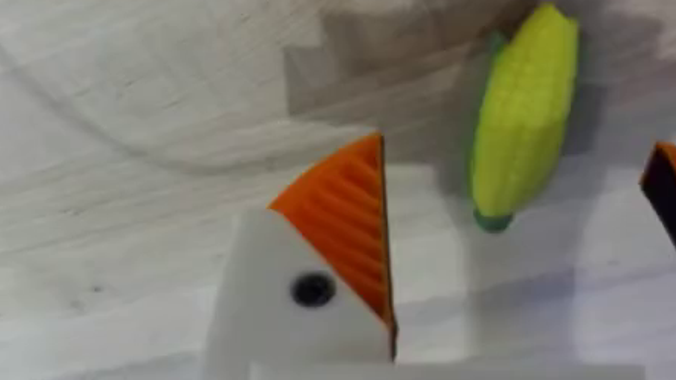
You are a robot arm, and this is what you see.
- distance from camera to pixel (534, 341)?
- 286 millimetres
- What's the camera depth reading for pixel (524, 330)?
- 283 millimetres
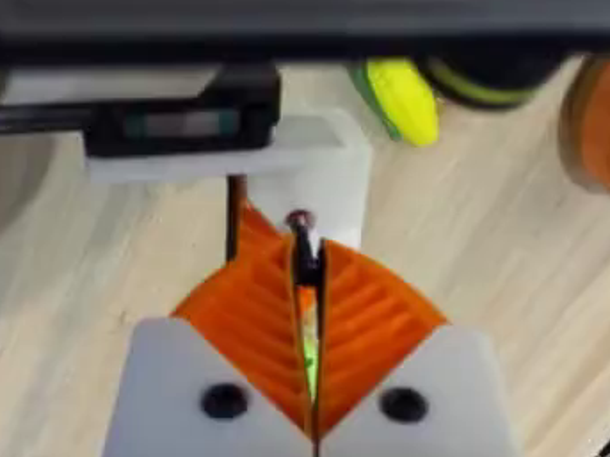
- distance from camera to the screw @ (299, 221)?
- 207 millimetres
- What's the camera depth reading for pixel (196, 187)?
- 393 millimetres
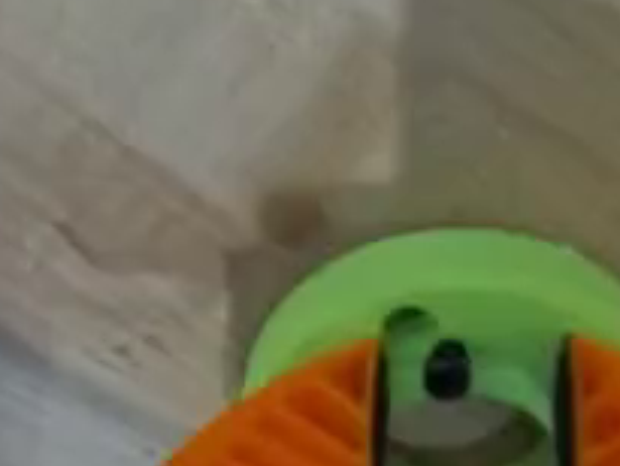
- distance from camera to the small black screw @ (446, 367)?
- 199 millimetres
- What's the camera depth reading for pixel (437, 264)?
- 205 millimetres
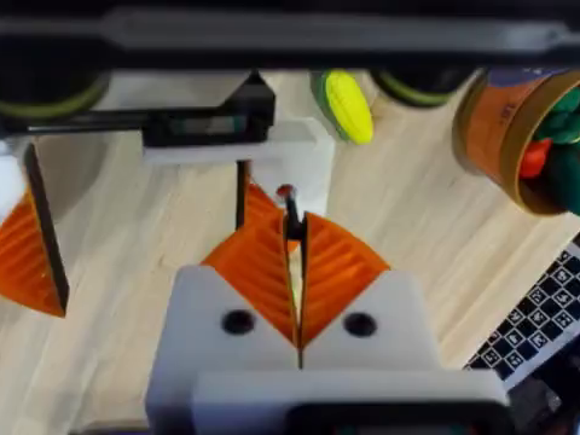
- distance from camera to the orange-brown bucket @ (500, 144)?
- 388 millimetres
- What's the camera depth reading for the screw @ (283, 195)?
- 214 millimetres
